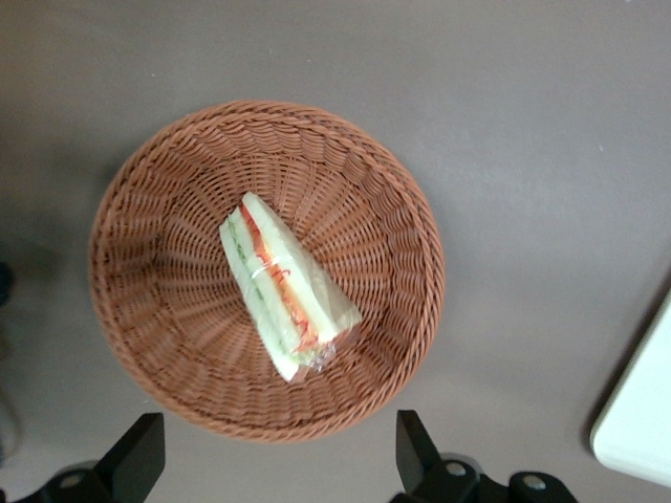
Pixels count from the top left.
1. Would you say pixel (291, 479) sits under 80 cm away from the camera? (Y/N)
Y
2. Nearer to camera: the sandwich, or pixel (110, 88)? Answer in a sentence. Answer skip if you can't see it.
Comparing the sandwich with pixel (110, 88), the nearer to the camera is the sandwich.
3. Quick one: depth of the basket located at (136, 210)? Answer in a sentence. Answer skip if you can't see it.
The distance from the camera to the basket located at (136, 210) is 33.6 cm.
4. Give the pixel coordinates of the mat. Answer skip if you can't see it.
skip
